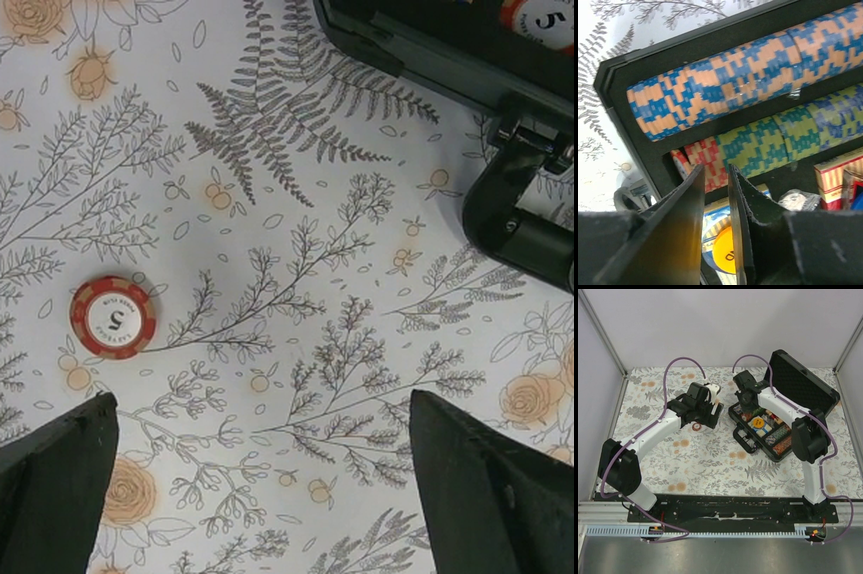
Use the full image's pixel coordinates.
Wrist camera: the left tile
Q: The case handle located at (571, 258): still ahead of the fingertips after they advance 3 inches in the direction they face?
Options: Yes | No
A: Yes
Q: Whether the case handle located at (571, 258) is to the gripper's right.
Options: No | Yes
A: Yes
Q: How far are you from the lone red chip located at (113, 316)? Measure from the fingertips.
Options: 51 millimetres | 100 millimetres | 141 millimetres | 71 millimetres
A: 141 millimetres
